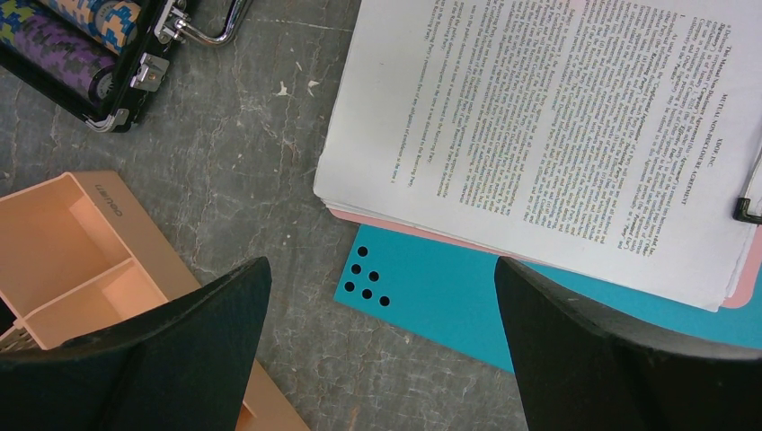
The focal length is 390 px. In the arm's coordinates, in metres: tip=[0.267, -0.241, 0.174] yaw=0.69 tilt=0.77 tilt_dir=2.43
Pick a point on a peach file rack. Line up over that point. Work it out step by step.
Peach file rack: pixel (80, 219)
Going straight down, the gripper lands at: (415, 217)
Gap right in the picture ≈ -0.301 m
Gap up in the picture ≈ -0.007 m
Picture right, in the arm's axes = (cos(yaw), sin(yaw)) = (cos(0.69), sin(0.69)) = (0.771, 0.637)
Picture up, in the arm's axes = (-sin(yaw), cos(yaw)) = (-0.637, 0.771)
Move = gap right · picture right + gap up · picture up = -0.301 · (0.771, 0.637) + (-0.007) · (-0.637, 0.771) = (-0.228, -0.197) m
New position = tip + move = (0.267, -0.241) + (-0.228, -0.197) = (0.039, -0.438) m
Length of the move = √((-0.228)² + (-0.197)²) = 0.301 m
Lined up already (within 0.02 m)? 0.301 ≥ 0.02, so no
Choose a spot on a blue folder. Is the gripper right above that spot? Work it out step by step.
Blue folder: pixel (416, 282)
Going straight down, the gripper lands at: (415, 217)
Gap right in the picture ≈ 0.001 m
Gap up in the picture ≈ -0.051 m
Picture right, in the arm's axes = (cos(yaw), sin(yaw)) = (cos(0.69), sin(0.69)) = (0.771, 0.637)
Picture up, in the arm's axes = (-sin(yaw), cos(yaw)) = (-0.637, 0.771)
Move = gap right · picture right + gap up · picture up = 0.001 · (0.771, 0.637) + (-0.051) · (-0.637, 0.771) = (0.033, -0.039) m
New position = tip + move = (0.267, -0.241) + (0.033, -0.039) = (0.300, -0.280) m
Length of the move = √(0.033² + (-0.039)²) = 0.051 m
Lined up (within 0.02 m)? 0.051 ≥ 0.02, so no
